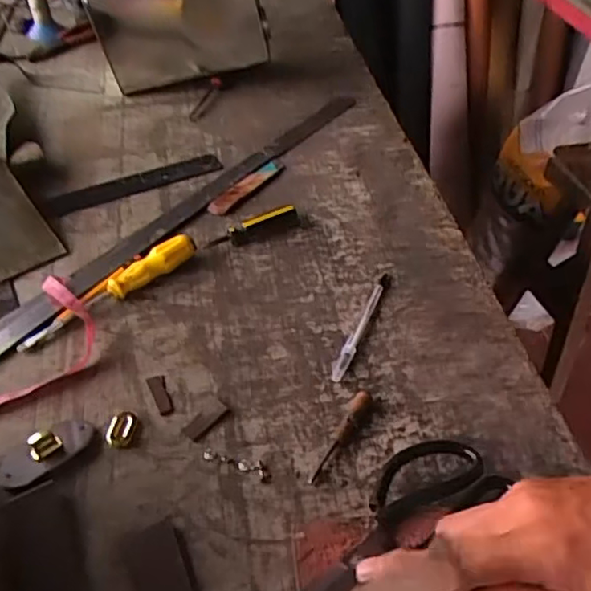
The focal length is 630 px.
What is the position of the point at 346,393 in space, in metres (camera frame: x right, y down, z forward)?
(0.047, 0.089, 0.575)

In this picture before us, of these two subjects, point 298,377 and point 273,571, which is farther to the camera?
point 298,377

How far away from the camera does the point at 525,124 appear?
61.55 inches

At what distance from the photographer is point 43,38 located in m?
1.15

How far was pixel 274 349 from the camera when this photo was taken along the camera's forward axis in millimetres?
611

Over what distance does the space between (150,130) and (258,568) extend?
0.66 meters

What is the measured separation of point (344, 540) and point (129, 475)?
18.6cm

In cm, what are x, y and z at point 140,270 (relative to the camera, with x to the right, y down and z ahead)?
(-16.4, -2.7, 66.2)

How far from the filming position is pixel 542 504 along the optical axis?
0.30 m

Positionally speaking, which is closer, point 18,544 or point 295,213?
point 18,544

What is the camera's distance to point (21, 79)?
103.1cm

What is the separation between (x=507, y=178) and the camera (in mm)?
1606

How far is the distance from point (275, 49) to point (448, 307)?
2.200ft

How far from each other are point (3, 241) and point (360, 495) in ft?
1.58

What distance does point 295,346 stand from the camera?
61.4 centimetres

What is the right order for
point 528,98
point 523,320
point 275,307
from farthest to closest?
point 528,98 > point 523,320 > point 275,307

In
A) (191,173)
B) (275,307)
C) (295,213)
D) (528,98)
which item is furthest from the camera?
(528,98)

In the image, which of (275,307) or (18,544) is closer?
(18,544)

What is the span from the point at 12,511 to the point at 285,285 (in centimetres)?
33.2

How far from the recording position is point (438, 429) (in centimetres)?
54.7

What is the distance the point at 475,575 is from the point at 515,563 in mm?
18

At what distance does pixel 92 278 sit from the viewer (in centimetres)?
67.3

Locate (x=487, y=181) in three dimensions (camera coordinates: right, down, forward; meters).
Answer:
(0.537, -0.320, 1.755)
